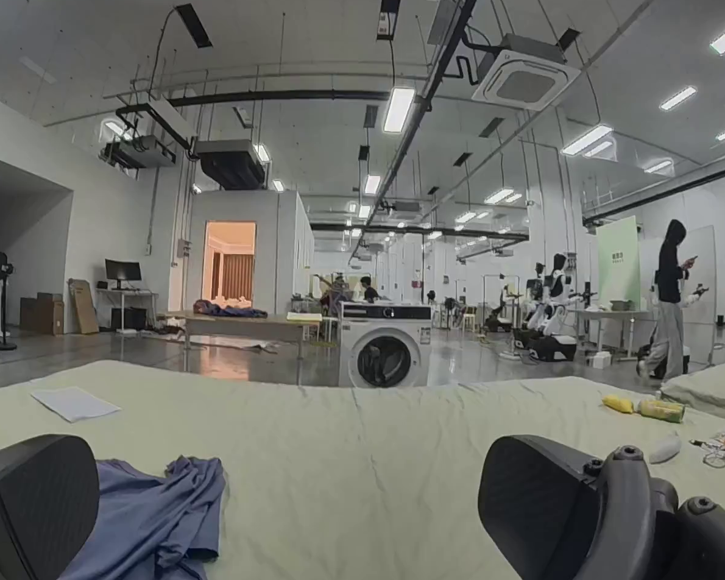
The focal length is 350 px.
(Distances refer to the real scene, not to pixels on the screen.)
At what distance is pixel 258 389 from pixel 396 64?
665.0 cm

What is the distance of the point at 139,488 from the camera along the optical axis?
0.388 m

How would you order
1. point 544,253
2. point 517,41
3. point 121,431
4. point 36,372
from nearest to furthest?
point 121,431, point 36,372, point 517,41, point 544,253

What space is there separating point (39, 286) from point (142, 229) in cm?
253.0

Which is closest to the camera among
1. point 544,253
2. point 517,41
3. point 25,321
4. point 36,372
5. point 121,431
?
point 121,431

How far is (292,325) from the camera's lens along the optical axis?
6.474 feet

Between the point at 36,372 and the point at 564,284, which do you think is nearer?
the point at 36,372

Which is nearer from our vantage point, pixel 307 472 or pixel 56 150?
pixel 307 472

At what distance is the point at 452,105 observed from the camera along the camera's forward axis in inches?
287.01

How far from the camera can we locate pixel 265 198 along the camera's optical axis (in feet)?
22.856

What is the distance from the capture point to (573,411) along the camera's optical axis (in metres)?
0.889

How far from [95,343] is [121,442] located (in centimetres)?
460.7

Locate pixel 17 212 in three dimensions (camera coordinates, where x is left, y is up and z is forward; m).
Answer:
(5.809, 1.275, 3.714)

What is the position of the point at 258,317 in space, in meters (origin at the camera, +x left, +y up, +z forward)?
(0.631, -0.171, 2.044)

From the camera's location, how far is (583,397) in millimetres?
1013

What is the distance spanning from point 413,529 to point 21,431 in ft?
2.381

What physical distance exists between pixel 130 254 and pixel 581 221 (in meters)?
9.605

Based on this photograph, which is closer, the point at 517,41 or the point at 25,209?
the point at 517,41

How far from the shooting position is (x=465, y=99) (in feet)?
22.462

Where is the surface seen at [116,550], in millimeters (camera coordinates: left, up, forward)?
(244, -295, 237)

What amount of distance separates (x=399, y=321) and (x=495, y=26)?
17.853 ft

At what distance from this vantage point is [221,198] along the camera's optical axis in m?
6.846

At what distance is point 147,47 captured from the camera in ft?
14.396
